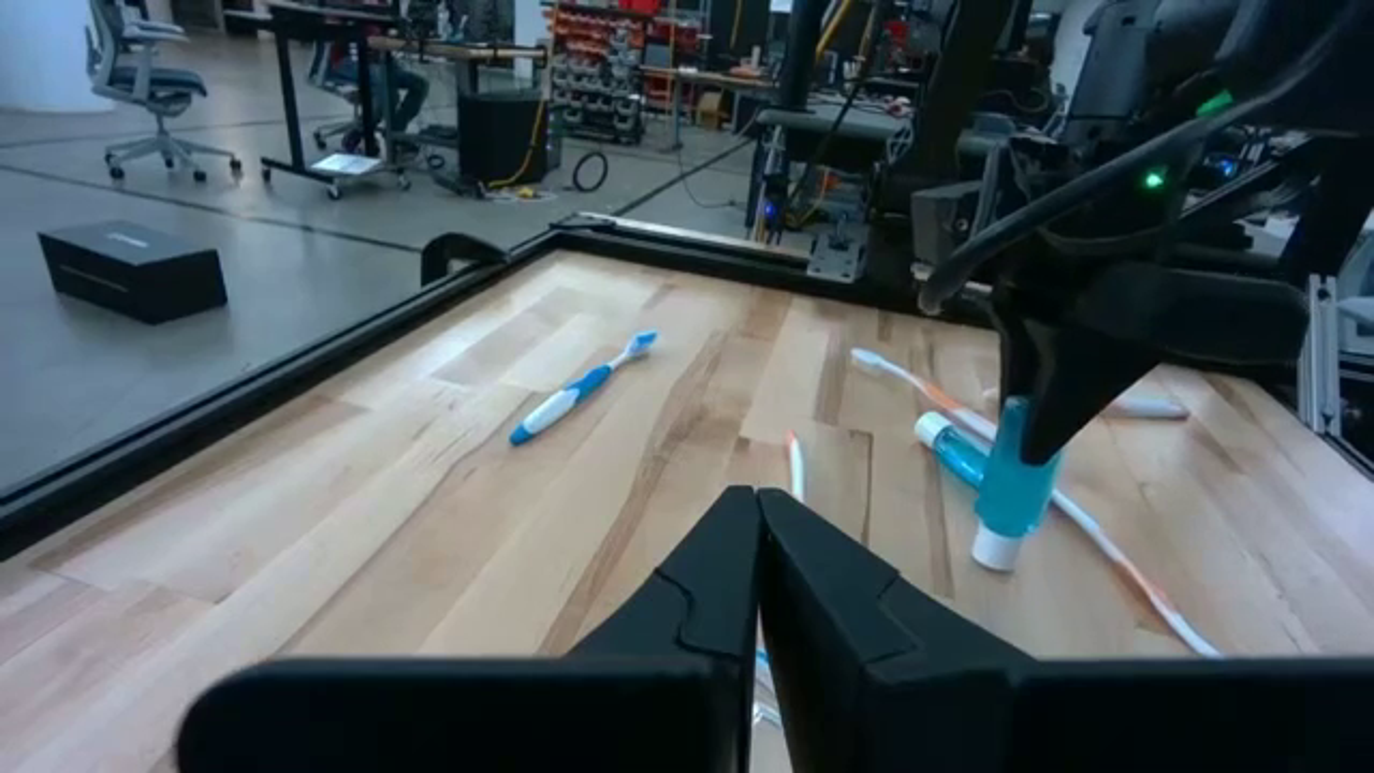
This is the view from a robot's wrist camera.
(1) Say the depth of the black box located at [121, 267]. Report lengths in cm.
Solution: 185.1 centimeters.
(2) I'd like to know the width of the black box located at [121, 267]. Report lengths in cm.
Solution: 25.0 centimeters.
